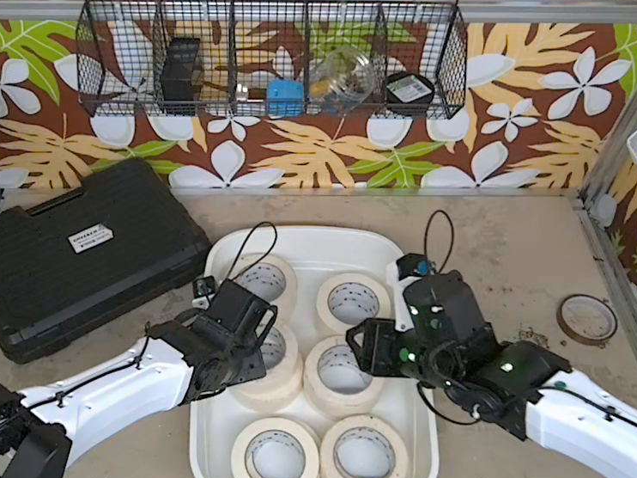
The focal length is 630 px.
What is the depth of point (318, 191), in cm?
128.3
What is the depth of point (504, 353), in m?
0.629
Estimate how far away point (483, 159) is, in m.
1.221
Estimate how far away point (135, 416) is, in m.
0.565
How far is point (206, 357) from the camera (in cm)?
65.0
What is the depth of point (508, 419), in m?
0.582
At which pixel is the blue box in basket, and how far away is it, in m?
(286, 96), 0.969 m
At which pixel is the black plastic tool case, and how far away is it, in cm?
(58, 266), 104.1 cm
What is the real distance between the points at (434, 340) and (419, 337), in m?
0.021
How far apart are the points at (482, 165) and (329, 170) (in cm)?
30.0
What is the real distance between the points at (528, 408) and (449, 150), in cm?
74.4
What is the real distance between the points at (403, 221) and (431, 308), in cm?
59.7
